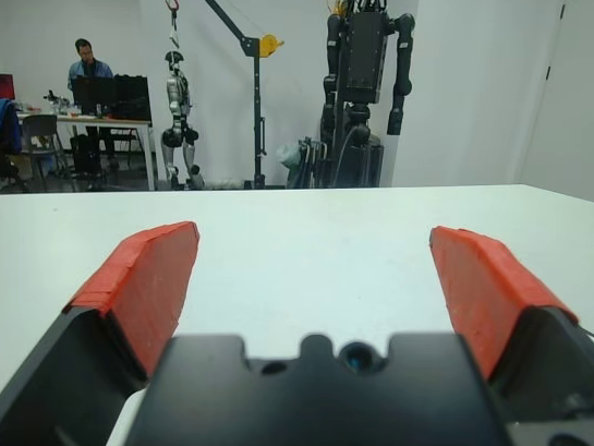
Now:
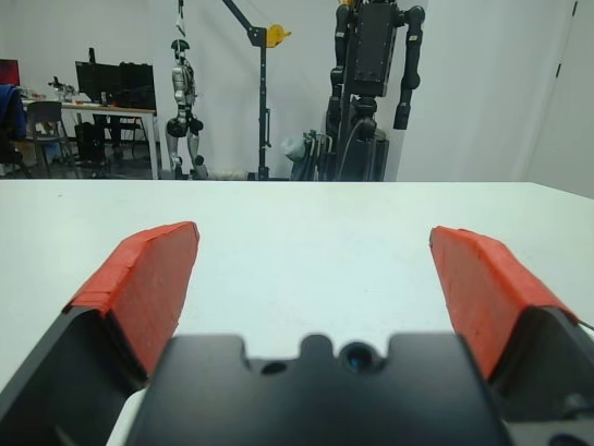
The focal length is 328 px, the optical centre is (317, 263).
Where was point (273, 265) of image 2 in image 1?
[270, 272]
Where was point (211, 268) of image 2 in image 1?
[209, 276]
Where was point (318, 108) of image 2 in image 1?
[312, 116]
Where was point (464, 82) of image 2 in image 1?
[456, 87]
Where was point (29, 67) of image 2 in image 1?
[24, 80]
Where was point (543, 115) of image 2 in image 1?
[534, 117]
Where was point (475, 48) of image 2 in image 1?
[466, 54]
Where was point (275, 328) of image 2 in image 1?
[274, 335]
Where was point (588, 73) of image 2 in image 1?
[577, 75]
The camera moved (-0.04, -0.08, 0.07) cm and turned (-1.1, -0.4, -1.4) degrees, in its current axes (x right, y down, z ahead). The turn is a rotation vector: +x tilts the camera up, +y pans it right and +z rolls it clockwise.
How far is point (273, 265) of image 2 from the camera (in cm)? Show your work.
Same point in image 1: (270, 272)
Lens distortion: small
Corrected for the turn = (270, 272) rotated by (1.1, 0.4, 1.4) degrees = (272, 265)
Shift in x = 272 - 273 = -1 px, too small to triangulate
Depth ≈ 32.7 cm
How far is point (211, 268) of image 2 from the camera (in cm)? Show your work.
Same point in image 1: (209, 276)
Lens distortion: small
Corrected for the turn = (209, 276) rotated by (1.1, 0.4, 1.4) degrees = (211, 267)
Shift in y = 267 - 268 = -1 px, too small to triangulate
Depth ≈ 31.2 cm
